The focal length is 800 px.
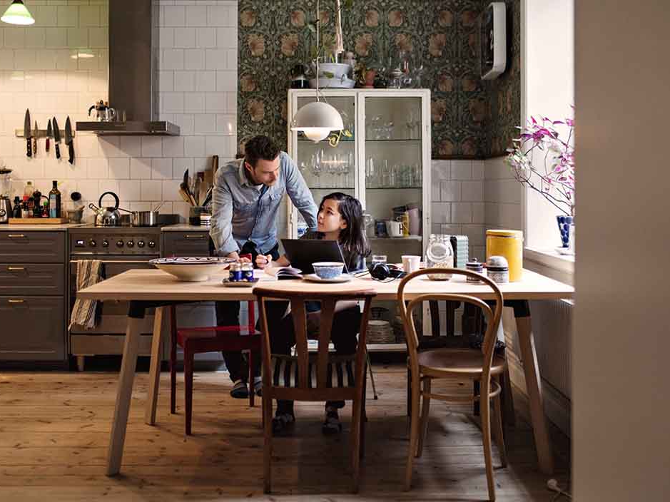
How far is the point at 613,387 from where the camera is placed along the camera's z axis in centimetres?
80

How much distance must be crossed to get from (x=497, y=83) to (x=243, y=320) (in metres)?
2.48

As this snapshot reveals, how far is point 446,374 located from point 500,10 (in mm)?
2903

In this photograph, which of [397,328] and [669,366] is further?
[397,328]

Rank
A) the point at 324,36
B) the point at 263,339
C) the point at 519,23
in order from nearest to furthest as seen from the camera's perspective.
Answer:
the point at 263,339 → the point at 519,23 → the point at 324,36

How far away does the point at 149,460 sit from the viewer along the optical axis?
3562 millimetres

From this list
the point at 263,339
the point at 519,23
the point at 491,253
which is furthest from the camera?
the point at 519,23

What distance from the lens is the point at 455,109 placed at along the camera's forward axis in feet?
19.7

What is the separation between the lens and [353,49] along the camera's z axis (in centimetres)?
600

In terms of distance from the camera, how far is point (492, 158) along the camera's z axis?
575 cm

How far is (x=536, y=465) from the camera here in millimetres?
3518

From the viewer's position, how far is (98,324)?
5440 millimetres

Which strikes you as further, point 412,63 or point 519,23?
point 412,63

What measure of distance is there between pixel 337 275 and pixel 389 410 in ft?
3.74

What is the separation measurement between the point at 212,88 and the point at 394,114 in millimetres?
1400

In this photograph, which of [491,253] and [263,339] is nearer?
[263,339]

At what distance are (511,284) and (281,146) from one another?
9.42 feet

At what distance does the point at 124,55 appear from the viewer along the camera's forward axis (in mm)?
5762

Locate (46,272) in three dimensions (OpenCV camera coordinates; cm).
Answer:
(-198, 15, 546)

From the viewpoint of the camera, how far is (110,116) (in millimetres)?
5694

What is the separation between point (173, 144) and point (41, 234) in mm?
1202

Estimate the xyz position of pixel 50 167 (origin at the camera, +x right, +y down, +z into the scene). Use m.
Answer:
(-2.17, -0.63, 6.05)

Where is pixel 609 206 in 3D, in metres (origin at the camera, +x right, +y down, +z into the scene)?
(0.28, -0.04, 0.80)
